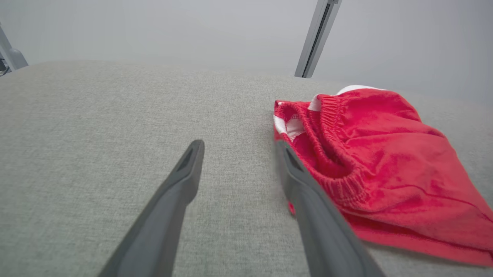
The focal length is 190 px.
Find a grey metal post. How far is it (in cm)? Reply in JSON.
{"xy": [310, 56], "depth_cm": 63.6}
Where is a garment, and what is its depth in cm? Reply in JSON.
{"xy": [380, 161], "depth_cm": 13.4}
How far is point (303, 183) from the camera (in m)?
0.074
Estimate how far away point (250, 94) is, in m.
0.278
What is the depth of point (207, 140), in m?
0.189
